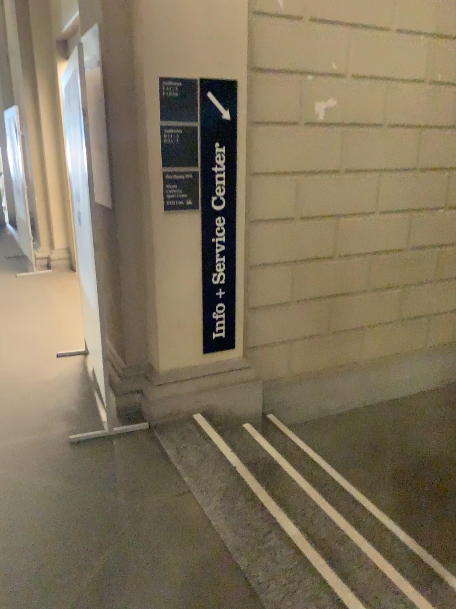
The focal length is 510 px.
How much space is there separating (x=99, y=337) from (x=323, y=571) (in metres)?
1.58

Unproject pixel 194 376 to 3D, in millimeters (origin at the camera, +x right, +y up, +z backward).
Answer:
(-200, -427, -2961)

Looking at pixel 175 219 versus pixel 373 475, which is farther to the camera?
pixel 373 475

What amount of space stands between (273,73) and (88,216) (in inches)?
53.5

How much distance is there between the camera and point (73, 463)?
2494 millimetres

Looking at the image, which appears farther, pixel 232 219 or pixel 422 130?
pixel 422 130

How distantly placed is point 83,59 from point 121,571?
2093 millimetres

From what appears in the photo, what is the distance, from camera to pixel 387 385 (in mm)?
3967

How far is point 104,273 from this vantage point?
2.55 meters

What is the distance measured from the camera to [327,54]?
2.98 m

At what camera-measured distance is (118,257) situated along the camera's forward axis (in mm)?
2826

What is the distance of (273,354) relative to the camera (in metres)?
3.41

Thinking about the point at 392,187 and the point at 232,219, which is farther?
the point at 392,187

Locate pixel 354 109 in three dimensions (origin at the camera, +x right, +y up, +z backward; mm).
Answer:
(781, 1206, -3168)

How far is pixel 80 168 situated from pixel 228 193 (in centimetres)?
81

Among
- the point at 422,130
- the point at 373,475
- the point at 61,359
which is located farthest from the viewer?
the point at 61,359

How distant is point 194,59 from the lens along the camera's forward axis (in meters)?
2.51

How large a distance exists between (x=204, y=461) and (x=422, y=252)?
229 cm

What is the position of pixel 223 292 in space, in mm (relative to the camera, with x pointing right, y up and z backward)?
(-33, 58, -2934)

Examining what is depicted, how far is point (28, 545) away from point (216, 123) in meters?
2.13

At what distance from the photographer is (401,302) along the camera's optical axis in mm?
3811

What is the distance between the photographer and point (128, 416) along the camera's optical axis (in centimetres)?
291

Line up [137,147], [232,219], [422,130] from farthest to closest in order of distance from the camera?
[422,130], [232,219], [137,147]
